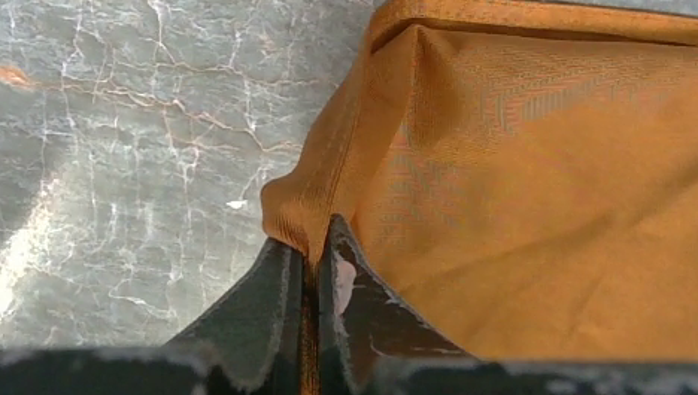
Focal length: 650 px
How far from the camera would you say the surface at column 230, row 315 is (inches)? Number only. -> 3.5
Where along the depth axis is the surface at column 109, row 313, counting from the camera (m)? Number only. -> 0.262
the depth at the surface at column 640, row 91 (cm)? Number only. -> 19.6
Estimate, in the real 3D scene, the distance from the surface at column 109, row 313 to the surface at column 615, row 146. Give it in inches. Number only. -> 7.9
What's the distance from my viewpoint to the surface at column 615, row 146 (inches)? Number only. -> 8.1
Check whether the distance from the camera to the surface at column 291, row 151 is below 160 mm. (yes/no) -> No.
